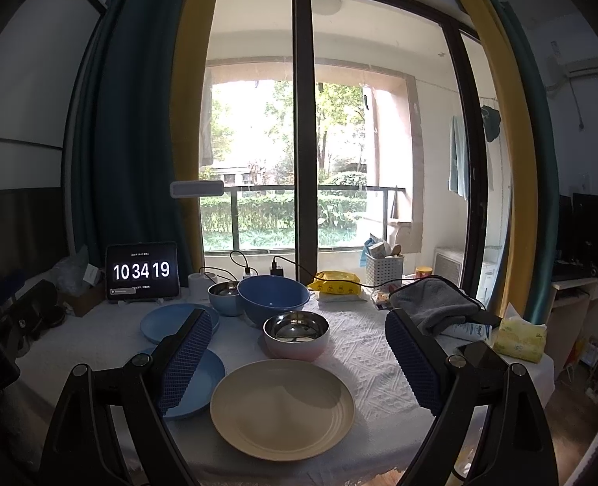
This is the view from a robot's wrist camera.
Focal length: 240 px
the surface at x=176, y=118 camera depth (mm) ... 580
distance the surface at x=295, y=123 to the surface at x=405, y=397 (mm) ... 846
the surface at x=189, y=102 distance to camera (mm) ... 587
measured depth of the surface at x=142, y=284 (mm) ... 613
the surface at x=247, y=71–the surface at x=142, y=284 distance (mm) ... 1095
